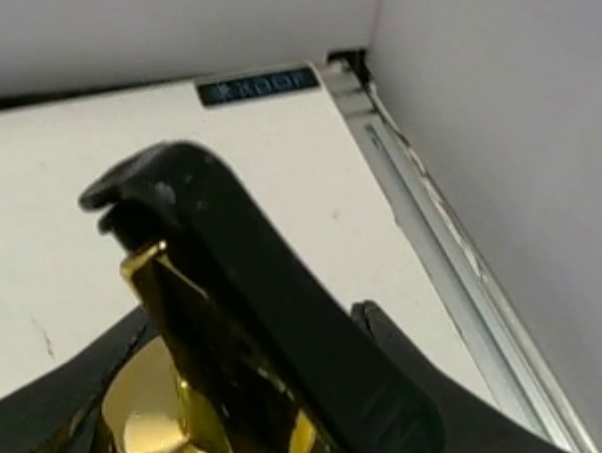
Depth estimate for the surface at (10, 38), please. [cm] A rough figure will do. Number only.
63
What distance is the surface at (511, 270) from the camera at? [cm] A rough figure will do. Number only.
62
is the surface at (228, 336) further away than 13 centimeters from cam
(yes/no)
No
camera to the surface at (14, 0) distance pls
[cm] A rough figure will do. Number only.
60
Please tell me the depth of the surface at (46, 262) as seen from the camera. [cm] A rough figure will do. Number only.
56
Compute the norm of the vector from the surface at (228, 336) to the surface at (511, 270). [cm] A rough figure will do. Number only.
57
